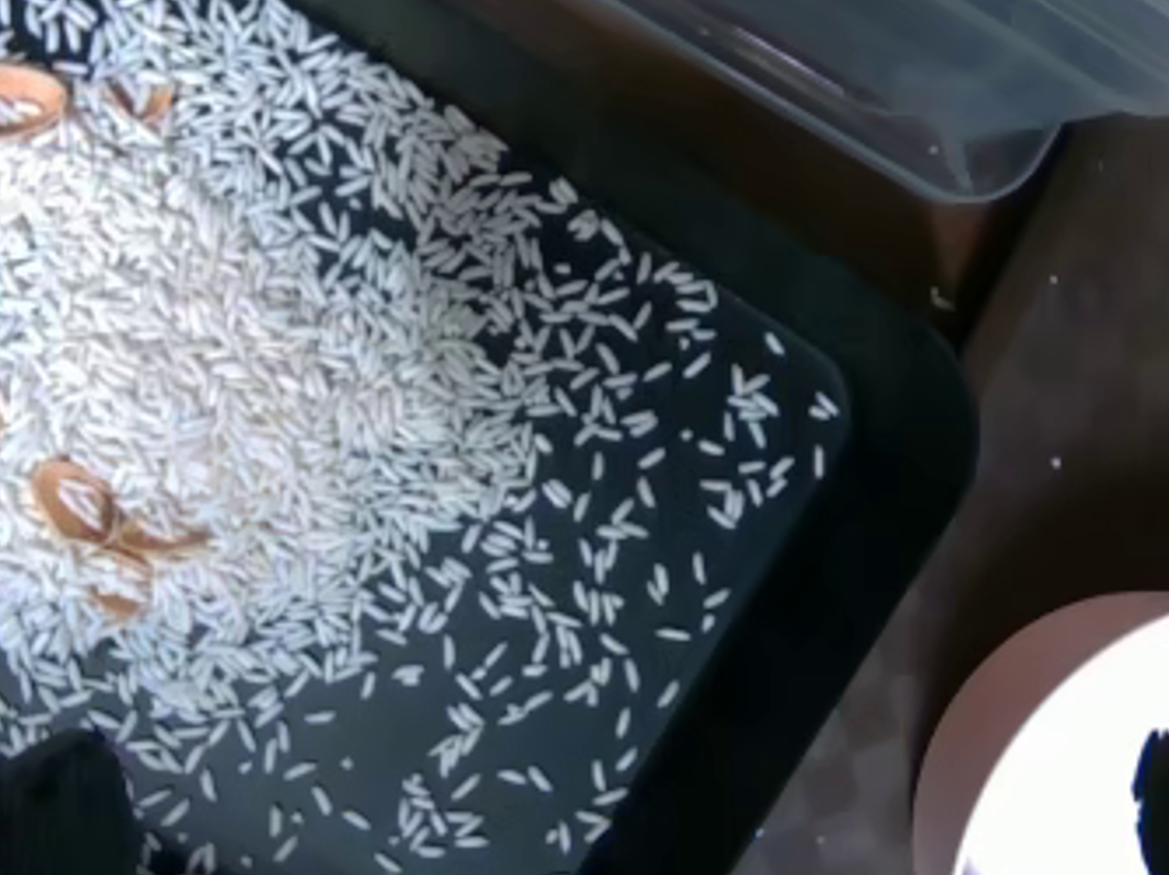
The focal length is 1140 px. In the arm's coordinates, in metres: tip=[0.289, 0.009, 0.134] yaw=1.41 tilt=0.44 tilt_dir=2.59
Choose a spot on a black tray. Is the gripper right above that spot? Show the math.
Black tray: pixel (810, 621)
Where the gripper would land: (501, 511)
Offset right in the picture: about 0.062 m
Offset up in the picture: about -0.021 m
Picture right, in the arm's axes = (cos(yaw), sin(yaw)) = (cos(1.41), sin(1.41)) = (0.160, 0.987)
Picture up, in the arm's axes = (-sin(yaw), cos(yaw)) = (-0.987, 0.160)
Move = offset right * picture right + offset up * picture up = 0.062 * (0.160, 0.987) + (-0.021) * (-0.987, 0.160) = (0.031, 0.058) m
New position = tip + move = (0.289, 0.009) + (0.031, 0.058) = (0.320, 0.067) m
Distance to move = sqrt(0.031^2 + 0.058^2) = 0.066 m
Lined up (within 0.02 m)? 0.066 >= 0.02, so no
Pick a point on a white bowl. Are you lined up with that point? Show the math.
White bowl: pixel (1097, 649)
Where the gripper would land: (501, 511)
Offset right in the picture: about 0.112 m
Offset up in the picture: about -0.023 m
Picture right, in the arm's axes = (cos(yaw), sin(yaw)) = (cos(1.41), sin(1.41)) = (0.160, 0.987)
Picture up, in the arm's axes = (-sin(yaw), cos(yaw)) = (-0.987, 0.160)
Move = offset right * picture right + offset up * picture up = 0.112 * (0.160, 0.987) + (-0.023) * (-0.987, 0.160) = (0.041, 0.107) m
New position = tip + move = (0.289, 0.009) + (0.041, 0.107) = (0.330, 0.116) m
Distance to move = sqrt(0.041^2 + 0.107^2) = 0.115 m
Lined up (within 0.02 m)? 0.115 >= 0.02, so no
